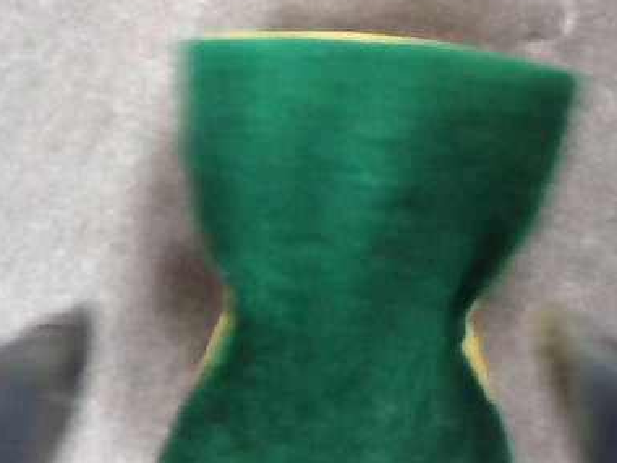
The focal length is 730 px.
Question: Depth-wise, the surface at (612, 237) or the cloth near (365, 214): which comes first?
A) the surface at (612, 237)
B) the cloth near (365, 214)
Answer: B

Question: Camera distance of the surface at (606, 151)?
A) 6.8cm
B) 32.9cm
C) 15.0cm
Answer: C

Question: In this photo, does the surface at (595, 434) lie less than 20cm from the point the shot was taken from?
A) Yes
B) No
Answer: A

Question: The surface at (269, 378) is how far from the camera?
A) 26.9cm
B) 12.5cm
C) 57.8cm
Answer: B

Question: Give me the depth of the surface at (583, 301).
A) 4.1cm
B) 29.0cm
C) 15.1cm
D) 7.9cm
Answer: C

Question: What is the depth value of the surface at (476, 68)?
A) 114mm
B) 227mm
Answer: A

